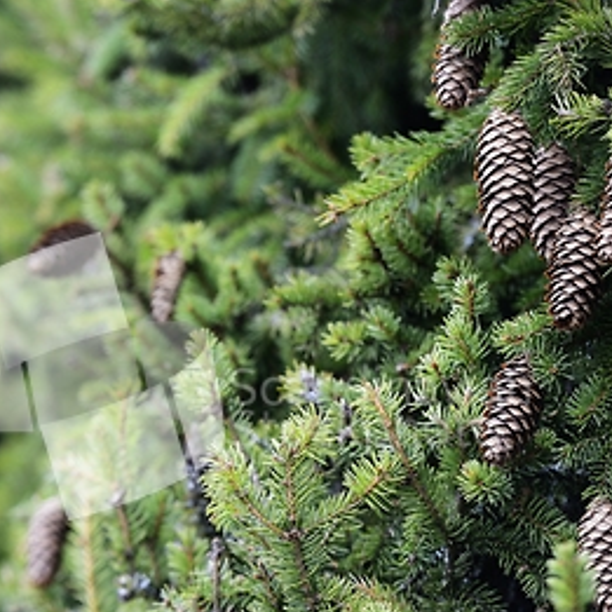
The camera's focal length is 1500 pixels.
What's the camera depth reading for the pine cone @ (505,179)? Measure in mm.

About 1041 mm from the camera.

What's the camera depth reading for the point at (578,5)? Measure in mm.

About 1057 mm from the camera.

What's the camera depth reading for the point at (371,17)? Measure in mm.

About 1405 mm from the camera.

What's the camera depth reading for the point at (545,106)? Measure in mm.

About 1081 mm from the camera.

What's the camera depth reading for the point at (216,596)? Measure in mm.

About 1100 mm from the camera.

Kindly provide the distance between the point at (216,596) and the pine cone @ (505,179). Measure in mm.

Somewhere around 365 mm.

